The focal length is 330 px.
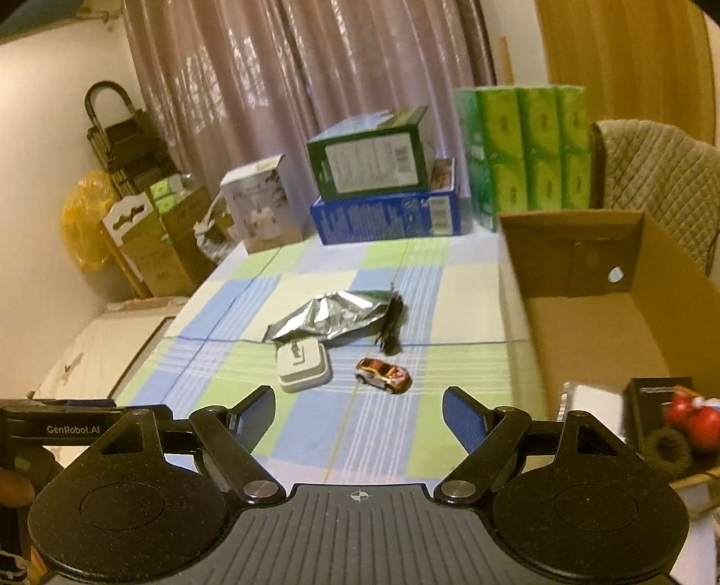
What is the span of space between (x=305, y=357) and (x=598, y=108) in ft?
2.49

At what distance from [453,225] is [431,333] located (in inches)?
9.98

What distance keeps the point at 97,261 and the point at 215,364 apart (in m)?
1.36

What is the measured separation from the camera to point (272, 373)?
0.43 metres

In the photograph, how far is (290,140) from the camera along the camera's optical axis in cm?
152.3

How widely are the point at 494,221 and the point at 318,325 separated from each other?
1.200 feet

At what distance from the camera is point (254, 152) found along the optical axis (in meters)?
1.59

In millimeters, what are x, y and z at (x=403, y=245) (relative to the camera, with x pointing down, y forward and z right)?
(-124, 606, 83)

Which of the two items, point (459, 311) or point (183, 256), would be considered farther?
point (183, 256)

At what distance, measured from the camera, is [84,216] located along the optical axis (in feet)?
3.71

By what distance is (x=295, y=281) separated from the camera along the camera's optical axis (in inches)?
23.52

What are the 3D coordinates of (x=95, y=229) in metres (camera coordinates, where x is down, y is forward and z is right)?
(-0.388, 1.187, -1.222)

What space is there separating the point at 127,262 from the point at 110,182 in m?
0.47

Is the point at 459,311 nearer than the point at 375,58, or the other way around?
the point at 459,311

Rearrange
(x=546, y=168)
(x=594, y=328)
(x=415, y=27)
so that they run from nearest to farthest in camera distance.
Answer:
(x=594, y=328)
(x=546, y=168)
(x=415, y=27)

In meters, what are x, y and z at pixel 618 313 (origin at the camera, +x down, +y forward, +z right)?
(0.001, 0.352, 0.345)

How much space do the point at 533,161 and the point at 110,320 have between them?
174.0cm

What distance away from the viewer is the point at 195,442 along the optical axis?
0.265 ft

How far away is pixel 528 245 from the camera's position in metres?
0.37

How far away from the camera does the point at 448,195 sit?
1.791 feet

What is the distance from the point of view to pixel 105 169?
4.313 feet

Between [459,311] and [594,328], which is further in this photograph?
[459,311]

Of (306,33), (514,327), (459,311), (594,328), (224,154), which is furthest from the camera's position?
(224,154)
